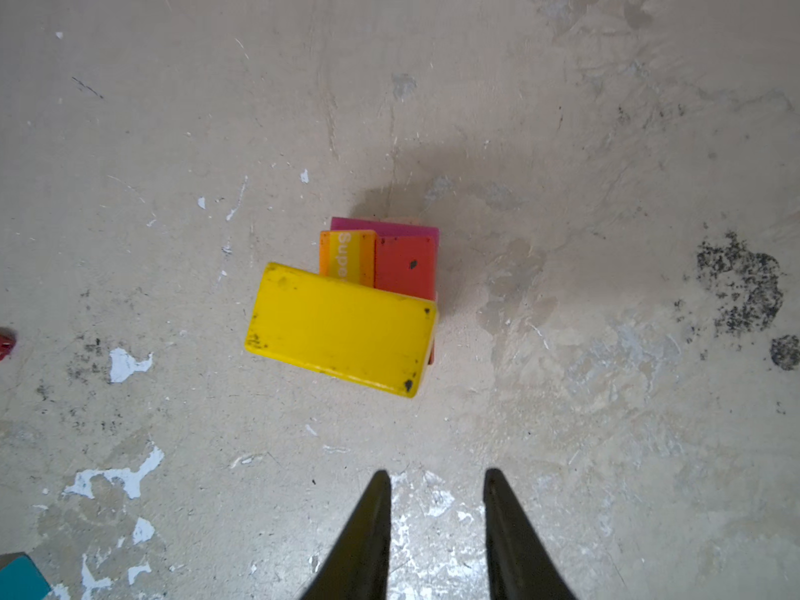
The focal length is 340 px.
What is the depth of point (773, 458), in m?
0.192
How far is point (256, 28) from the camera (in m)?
0.233
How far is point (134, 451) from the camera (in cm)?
21.5
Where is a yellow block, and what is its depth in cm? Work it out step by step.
Location: (330, 326)
Opposite edges: (255, 305), (429, 351)
Apparent size = sqrt((429 - 255)**2 + (351 - 305)**2) = 180 px
Actual size ~ 5.8 cm
Distance = focal length * actual size / apparent size = 340 * 5.8 / 180 = 11.0 cm
